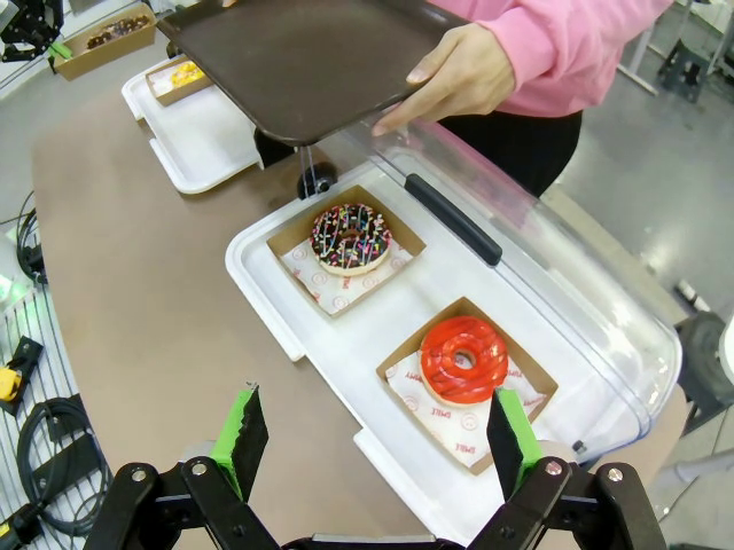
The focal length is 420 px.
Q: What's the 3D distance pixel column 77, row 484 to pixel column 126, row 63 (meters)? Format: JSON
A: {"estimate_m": 2.739}
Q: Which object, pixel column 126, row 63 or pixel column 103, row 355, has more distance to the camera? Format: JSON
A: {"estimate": "pixel column 126, row 63"}
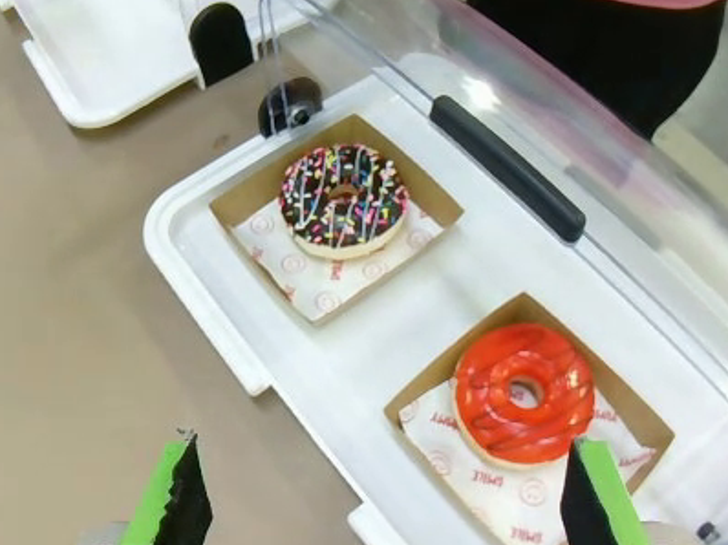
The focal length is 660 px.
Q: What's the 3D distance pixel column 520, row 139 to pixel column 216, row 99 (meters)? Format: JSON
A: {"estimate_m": 0.360}
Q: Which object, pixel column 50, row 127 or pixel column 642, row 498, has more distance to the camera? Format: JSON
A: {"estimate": "pixel column 50, row 127"}
